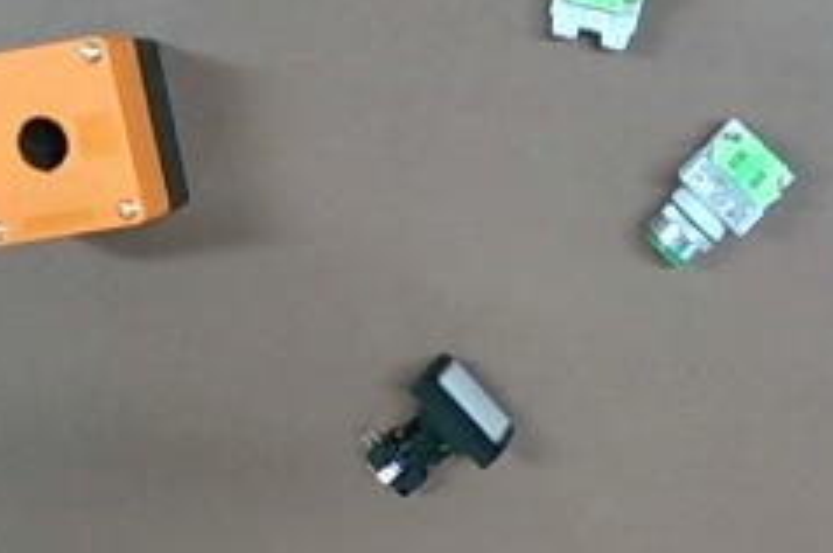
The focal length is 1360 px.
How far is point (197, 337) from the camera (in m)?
0.64
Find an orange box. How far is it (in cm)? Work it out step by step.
Position in the image: (68, 145)
Endpoints: (49, 46), (80, 232)
Size in the image = √((80 − 49)² + (232 − 46)²) = 189 px
Physical size ≈ 7.6 cm
Distance = focal length × physical size ÷ size in the image = 1360 × 7.6 ÷ 189 = 54.7 cm
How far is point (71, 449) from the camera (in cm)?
65.5
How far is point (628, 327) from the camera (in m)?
0.63
